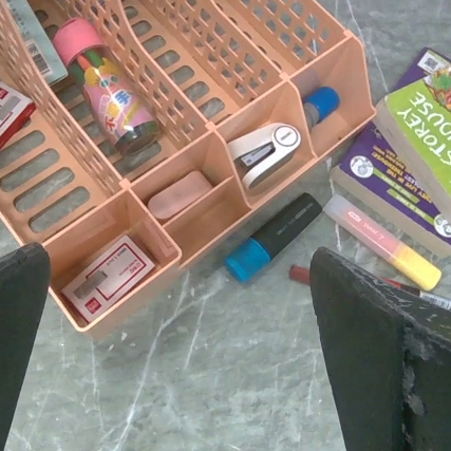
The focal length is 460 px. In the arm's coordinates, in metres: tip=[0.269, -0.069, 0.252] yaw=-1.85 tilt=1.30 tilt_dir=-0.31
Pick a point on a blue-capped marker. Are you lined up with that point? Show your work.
Blue-capped marker: pixel (277, 233)
Spot straight below the gripper: (150, 340)
Gap right in the image ≈ 0.106 m
Gap up in the image ≈ 0.091 m
Image right, in the arm's axes = (cos(yaw), sin(yaw)) = (cos(-1.85), sin(-1.85)) = (-0.276, -0.961)
Image up, in the arm's axes = (-sin(yaw), cos(yaw)) = (0.961, -0.276)
Move = gap right × image right + gap up × image up = 0.106 × (-0.276, -0.961) + 0.091 × (0.961, -0.276) = (0.058, -0.127) m
Goal = tip + move = (0.269, -0.069) + (0.058, -0.127) = (0.327, -0.196) m
Distance to move = √(0.058² + (-0.127)²) = 0.140 m
Lined up (within 0.02 m)? 0.140 ≥ 0.02, so no
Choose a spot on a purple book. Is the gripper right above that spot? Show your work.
Purple book: pixel (373, 175)
Spot straight below the gripper: (150, 340)
Gap right in the image ≈ 0.199 m
Gap up in the image ≈ 0.150 m
Image right, in the arm's axes = (cos(yaw), sin(yaw)) = (cos(-1.85), sin(-1.85)) = (-0.276, -0.961)
Image up, in the arm's axes = (-sin(yaw), cos(yaw)) = (0.961, -0.276)
Move = gap right × image right + gap up × image up = 0.199 × (-0.276, -0.961) + 0.150 × (0.961, -0.276) = (0.089, -0.233) m
Goal = tip + move = (0.269, -0.069) + (0.089, -0.233) = (0.358, -0.302) m
Distance to move = √(0.089² + (-0.233)²) = 0.249 m
Lined up (within 0.02 m)? 0.249 ≥ 0.02, so no
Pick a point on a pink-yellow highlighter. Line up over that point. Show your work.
Pink-yellow highlighter: pixel (341, 210)
Spot straight below the gripper: (150, 340)
Gap right in the image ≈ 0.169 m
Gap up in the image ≈ 0.117 m
Image right, in the arm's axes = (cos(yaw), sin(yaw)) = (cos(-1.85), sin(-1.85)) = (-0.276, -0.961)
Image up, in the arm's axes = (-sin(yaw), cos(yaw)) = (0.961, -0.276)
Move = gap right × image right + gap up × image up = 0.169 × (-0.276, -0.961) + 0.117 × (0.961, -0.276) = (0.066, -0.195) m
Goal = tip + move = (0.269, -0.069) + (0.066, -0.195) = (0.335, -0.264) m
Distance to move = √(0.066² + (-0.195)²) = 0.206 m
Lined up before moving (within 0.02 m)? 0.206 ≥ 0.02, so no
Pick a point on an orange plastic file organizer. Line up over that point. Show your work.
Orange plastic file organizer: pixel (226, 43)
Spot straight below the gripper: (150, 340)
Gap right in the image ≈ 0.053 m
Gap up in the image ≈ 0.250 m
Image right, in the arm's axes = (cos(yaw), sin(yaw)) = (cos(-1.85), sin(-1.85)) = (-0.276, -0.961)
Image up, in the arm's axes = (-sin(yaw), cos(yaw)) = (0.961, -0.276)
Move = gap right × image right + gap up × image up = 0.053 × (-0.276, -0.961) + 0.250 × (0.961, -0.276) = (0.226, -0.120) m
Goal = tip + move = (0.269, -0.069) + (0.226, -0.120) = (0.495, -0.189) m
Distance to move = √(0.226² + (-0.120)²) = 0.256 m
Lined up before moving (within 0.02 m)? 0.256 ≥ 0.02, so no
